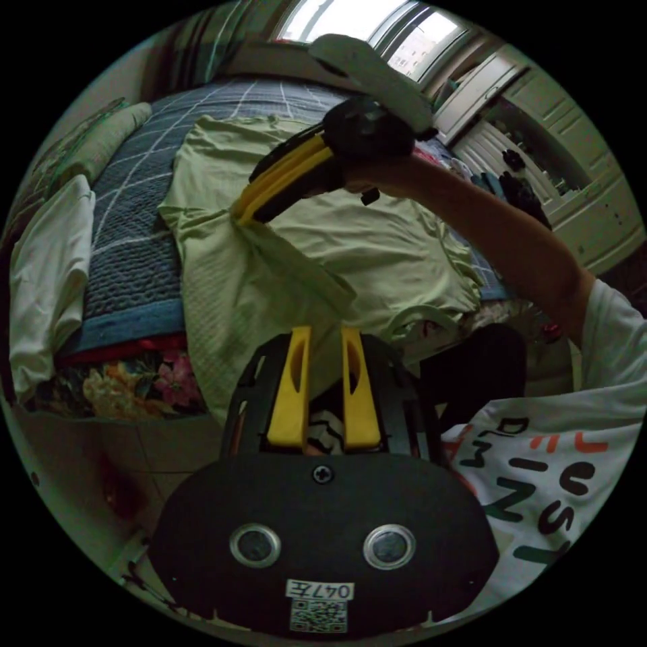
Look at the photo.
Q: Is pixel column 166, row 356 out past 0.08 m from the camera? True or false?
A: true
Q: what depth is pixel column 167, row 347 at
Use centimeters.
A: about 18.3 cm
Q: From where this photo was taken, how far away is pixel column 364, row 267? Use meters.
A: about 0.318 m
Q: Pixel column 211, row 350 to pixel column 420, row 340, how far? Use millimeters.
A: about 363 mm
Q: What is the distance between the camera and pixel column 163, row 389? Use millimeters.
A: about 182 mm
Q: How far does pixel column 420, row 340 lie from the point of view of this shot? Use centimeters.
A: about 36.0 cm
